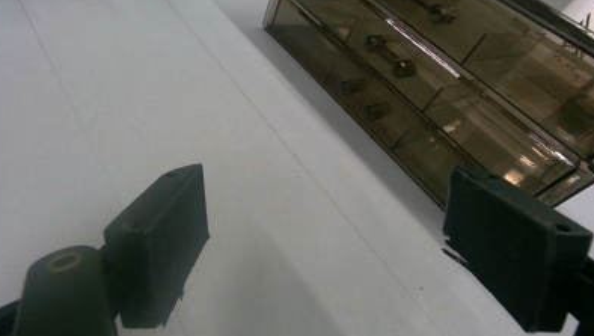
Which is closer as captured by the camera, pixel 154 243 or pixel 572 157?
pixel 154 243

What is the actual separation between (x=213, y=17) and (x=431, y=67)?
0.562ft

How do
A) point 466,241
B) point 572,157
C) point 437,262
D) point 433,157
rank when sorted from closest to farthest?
1. point 466,241
2. point 572,157
3. point 437,262
4. point 433,157

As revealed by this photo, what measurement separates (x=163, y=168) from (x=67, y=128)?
45 mm

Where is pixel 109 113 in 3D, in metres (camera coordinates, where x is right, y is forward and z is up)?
(-0.091, 0.158, 0.026)

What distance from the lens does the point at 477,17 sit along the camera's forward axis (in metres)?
0.159

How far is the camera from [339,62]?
22.7cm

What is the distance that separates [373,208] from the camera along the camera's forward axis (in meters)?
0.181

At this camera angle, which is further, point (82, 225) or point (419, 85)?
point (419, 85)

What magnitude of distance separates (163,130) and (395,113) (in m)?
0.137

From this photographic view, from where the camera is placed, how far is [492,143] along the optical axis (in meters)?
0.171

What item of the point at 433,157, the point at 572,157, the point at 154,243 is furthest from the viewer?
the point at 433,157

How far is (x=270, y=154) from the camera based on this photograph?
180 millimetres

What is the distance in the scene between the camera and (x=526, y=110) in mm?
156

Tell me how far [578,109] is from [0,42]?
273 mm

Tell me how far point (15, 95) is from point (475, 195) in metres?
0.187

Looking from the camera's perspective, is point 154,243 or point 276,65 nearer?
point 154,243

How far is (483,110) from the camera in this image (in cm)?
17.0

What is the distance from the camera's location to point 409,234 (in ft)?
0.587

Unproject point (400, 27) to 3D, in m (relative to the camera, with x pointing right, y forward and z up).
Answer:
(0.059, 0.188, 0.081)

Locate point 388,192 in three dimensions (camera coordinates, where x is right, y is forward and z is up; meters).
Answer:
(0.054, 0.195, -0.014)

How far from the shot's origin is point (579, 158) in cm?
14.7

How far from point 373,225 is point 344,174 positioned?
0.114 feet
